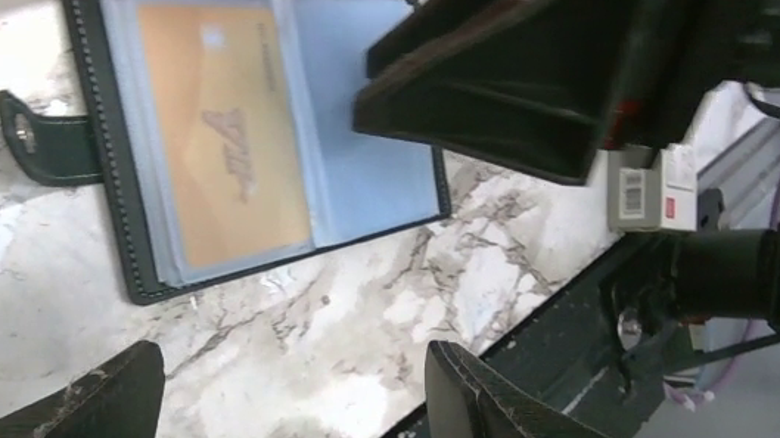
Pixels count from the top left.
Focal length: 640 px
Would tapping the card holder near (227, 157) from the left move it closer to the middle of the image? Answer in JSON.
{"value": "yes"}

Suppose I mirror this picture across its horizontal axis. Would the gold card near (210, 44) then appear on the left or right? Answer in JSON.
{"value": "left"}

